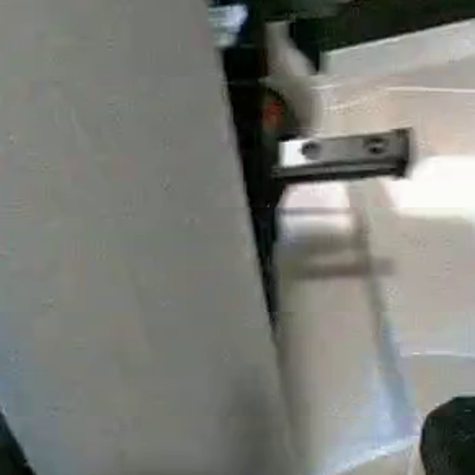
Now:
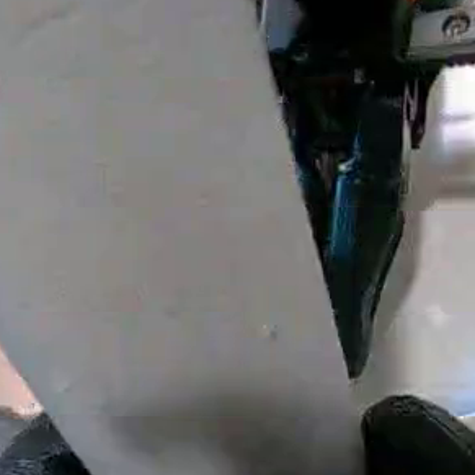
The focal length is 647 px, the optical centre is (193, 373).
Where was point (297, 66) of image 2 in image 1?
hidden
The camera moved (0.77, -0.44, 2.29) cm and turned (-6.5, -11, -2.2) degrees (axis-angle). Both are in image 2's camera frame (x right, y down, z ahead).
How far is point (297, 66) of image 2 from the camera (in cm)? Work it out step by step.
Match in image 1: hidden, so can't triangulate
Depth ≈ 20.5 cm
